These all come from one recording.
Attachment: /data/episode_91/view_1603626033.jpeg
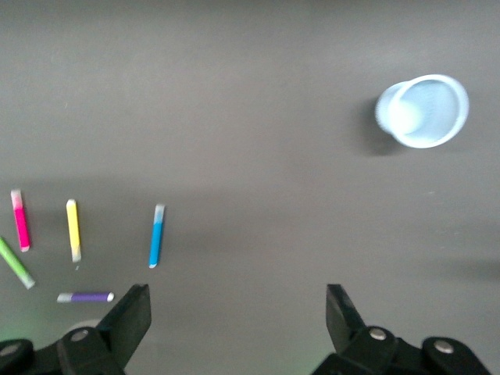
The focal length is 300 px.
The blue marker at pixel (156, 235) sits 585 mm from the camera.
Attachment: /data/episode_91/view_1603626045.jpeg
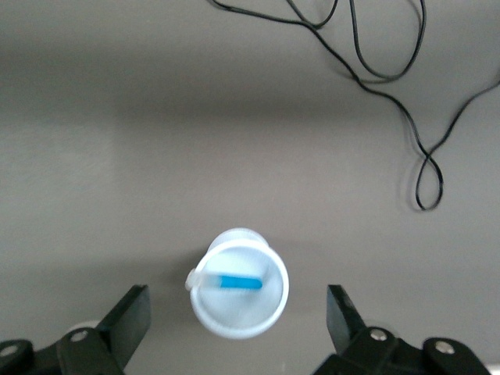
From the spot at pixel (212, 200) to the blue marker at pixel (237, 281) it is 102 mm.
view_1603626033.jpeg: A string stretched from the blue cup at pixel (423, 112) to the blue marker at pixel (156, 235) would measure 507 mm.
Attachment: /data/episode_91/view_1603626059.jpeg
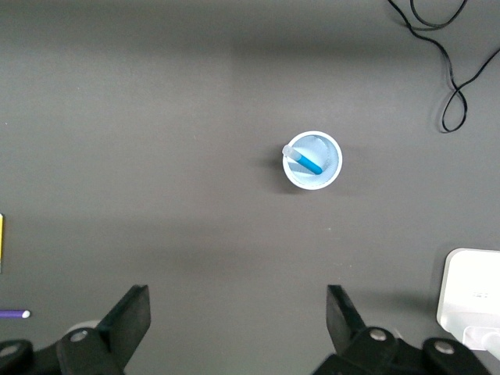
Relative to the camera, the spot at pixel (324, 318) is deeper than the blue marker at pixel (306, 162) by 109 mm.
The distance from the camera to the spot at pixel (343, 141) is 554 mm.
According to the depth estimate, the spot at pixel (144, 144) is 575 mm from the camera.
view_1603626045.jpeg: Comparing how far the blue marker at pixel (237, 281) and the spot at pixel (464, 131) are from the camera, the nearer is the blue marker at pixel (237, 281).
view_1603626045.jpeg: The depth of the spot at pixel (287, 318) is 380 mm.
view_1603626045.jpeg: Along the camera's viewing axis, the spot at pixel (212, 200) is 373 mm out.
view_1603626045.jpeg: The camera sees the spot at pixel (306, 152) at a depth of 387 mm.
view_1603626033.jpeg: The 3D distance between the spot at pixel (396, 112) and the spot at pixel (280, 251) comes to 308 mm.
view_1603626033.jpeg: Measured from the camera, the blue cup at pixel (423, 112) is 453 mm away.
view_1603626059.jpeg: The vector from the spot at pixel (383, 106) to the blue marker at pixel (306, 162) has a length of 184 mm.
